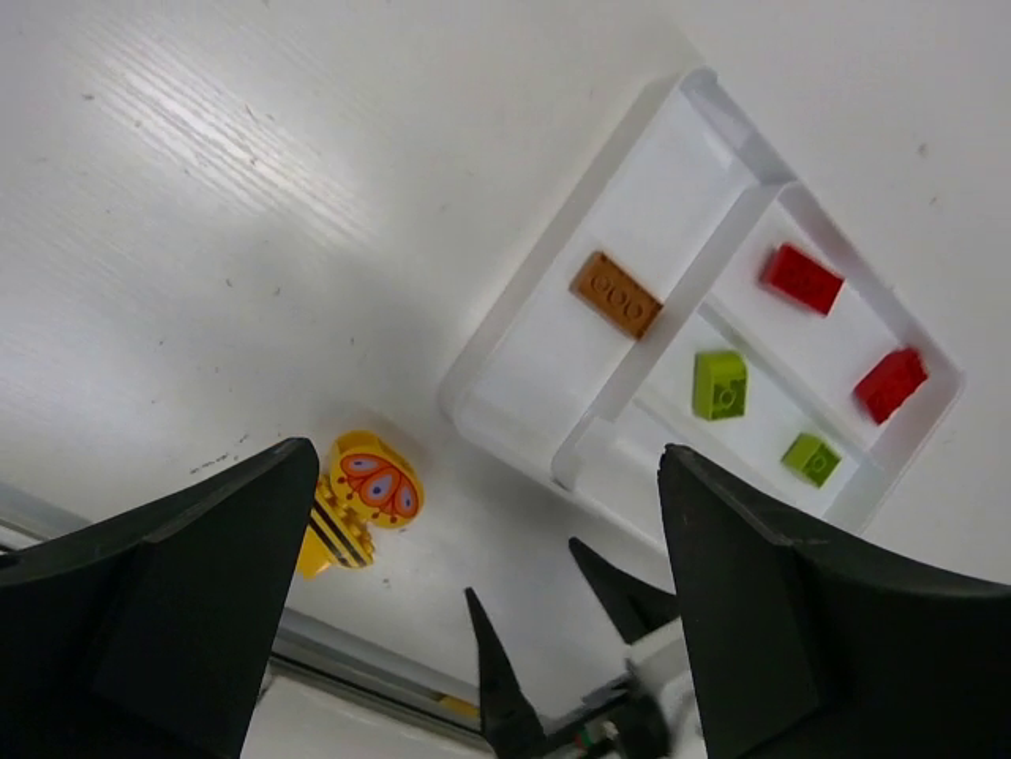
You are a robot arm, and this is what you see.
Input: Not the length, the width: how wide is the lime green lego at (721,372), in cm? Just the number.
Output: 3.9
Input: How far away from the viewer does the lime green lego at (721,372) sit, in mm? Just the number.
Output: 449
